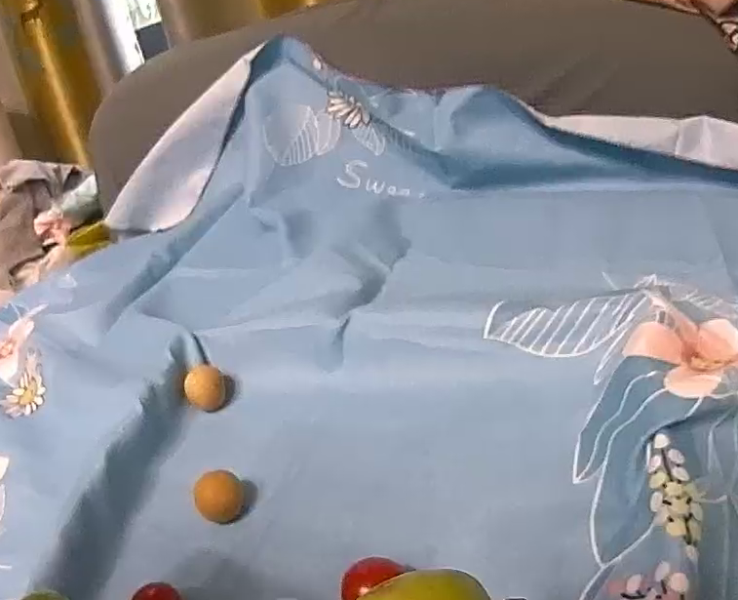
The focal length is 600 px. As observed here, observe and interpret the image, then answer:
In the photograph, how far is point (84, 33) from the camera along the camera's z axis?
0.978 m

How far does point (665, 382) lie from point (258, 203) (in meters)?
0.429

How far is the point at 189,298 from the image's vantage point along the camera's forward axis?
19.06 inches

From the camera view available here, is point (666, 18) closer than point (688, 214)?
No

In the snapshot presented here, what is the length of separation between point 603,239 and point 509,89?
20.2 cm

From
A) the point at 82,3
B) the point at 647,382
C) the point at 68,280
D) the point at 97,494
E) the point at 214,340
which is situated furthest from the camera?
the point at 82,3

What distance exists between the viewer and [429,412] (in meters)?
0.313

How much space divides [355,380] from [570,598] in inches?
7.11

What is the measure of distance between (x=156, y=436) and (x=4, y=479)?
5.11 inches

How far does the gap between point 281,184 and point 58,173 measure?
16.89 inches

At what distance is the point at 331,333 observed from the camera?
35.4 centimetres

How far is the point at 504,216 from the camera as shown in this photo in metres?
0.505

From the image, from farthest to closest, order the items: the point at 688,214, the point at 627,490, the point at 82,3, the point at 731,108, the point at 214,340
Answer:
the point at 82,3 → the point at 731,108 → the point at 688,214 → the point at 214,340 → the point at 627,490

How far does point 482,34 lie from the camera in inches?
22.33

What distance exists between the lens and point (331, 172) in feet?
1.995

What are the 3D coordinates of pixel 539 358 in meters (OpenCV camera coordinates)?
(0.092, 0.030, 0.315)

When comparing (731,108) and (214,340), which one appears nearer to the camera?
(214,340)

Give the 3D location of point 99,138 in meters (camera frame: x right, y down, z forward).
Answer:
(-0.352, -0.234, 0.730)

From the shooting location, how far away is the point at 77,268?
2.019 ft

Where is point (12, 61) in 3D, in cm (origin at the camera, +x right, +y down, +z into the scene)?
(-77.3, -58.3, 109.7)

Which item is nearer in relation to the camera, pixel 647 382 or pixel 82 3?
pixel 647 382

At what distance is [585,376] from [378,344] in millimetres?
118

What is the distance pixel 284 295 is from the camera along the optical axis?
405 mm
